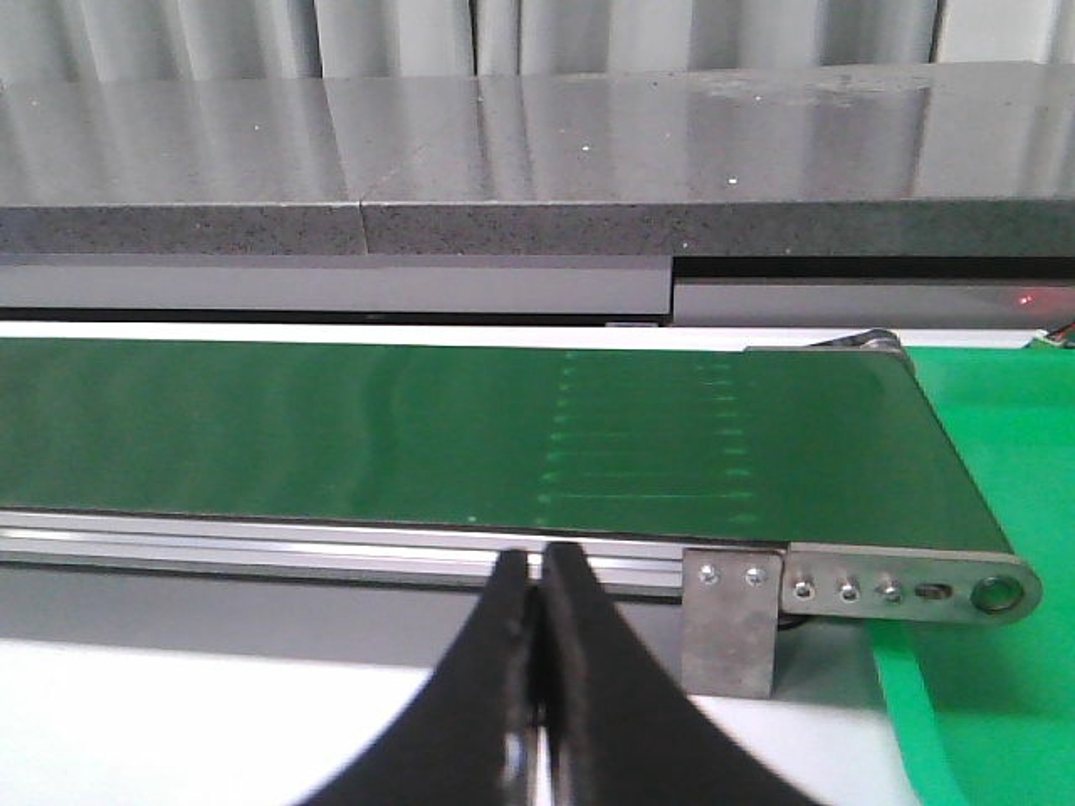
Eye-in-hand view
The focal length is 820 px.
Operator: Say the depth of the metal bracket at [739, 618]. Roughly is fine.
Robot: The camera is separated from the metal bracket at [739, 618] by 12 in.
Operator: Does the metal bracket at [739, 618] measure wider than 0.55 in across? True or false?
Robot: true
